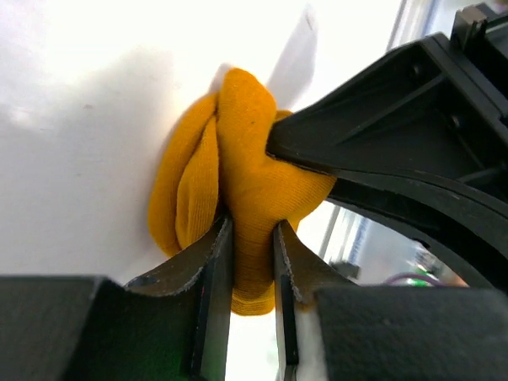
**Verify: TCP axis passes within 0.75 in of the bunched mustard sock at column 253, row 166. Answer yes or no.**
No

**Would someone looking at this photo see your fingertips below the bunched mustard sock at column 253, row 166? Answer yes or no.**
Yes

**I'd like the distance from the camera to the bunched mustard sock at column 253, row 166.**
5.0 in

